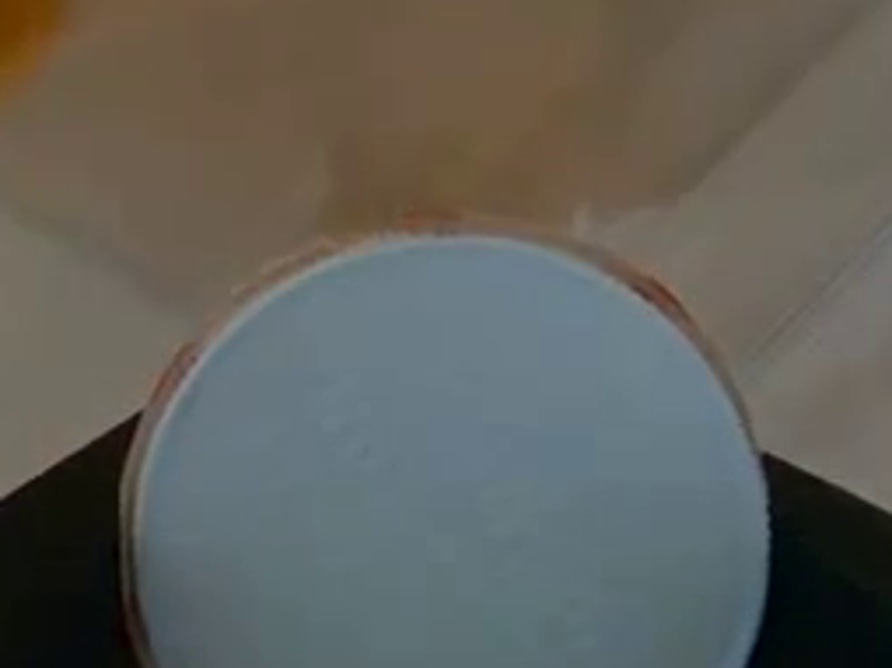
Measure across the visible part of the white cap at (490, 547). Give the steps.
Actual size: about 4.4 cm
Endpoints: (124, 547), (767, 547)
Apparent size = 767 - 124 = 643 px
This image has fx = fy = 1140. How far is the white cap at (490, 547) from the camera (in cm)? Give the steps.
Distance = focal length * actual size / apparent size = 1140 * 4.4 / 643 = 7.8 cm
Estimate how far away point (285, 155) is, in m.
0.148
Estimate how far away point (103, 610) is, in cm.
7.8
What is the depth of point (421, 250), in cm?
7.6
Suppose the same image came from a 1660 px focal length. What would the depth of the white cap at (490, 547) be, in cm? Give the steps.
Distance = focal length * actual size / apparent size = 1660 * 4.4 / 643 = 11.4 cm
